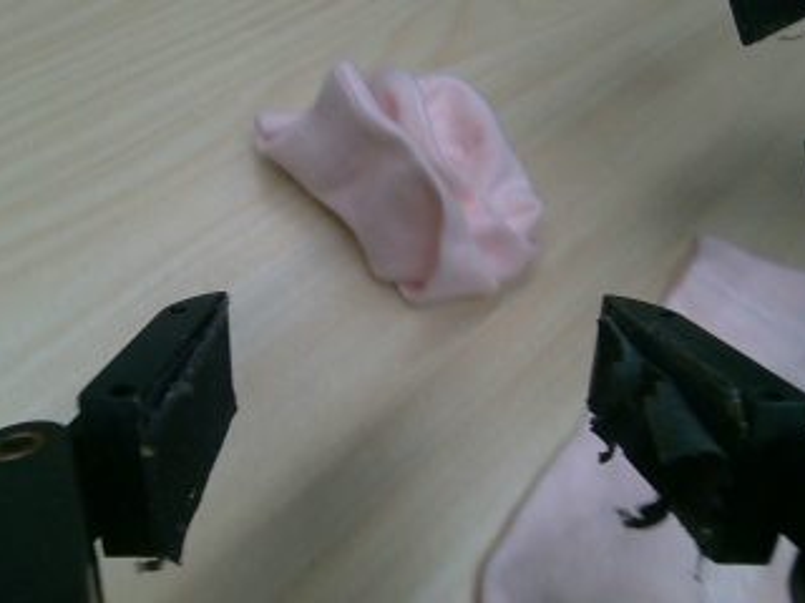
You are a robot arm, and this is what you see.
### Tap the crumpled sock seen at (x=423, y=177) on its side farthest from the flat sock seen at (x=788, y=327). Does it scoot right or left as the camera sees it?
right

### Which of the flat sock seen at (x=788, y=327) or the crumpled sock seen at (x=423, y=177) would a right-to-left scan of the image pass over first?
the flat sock

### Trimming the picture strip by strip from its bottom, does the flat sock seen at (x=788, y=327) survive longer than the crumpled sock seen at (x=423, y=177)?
no

